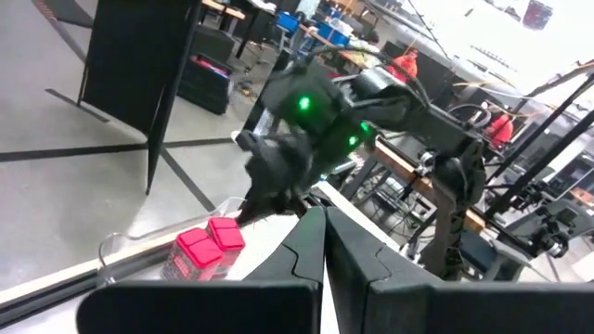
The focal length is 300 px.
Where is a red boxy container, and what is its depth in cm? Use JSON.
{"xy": [197, 254], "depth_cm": 42.1}
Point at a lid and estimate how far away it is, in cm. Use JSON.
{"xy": [229, 241], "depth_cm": 46.5}
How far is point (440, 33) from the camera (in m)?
4.414
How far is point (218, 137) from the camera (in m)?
2.824
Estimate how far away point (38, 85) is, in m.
2.110
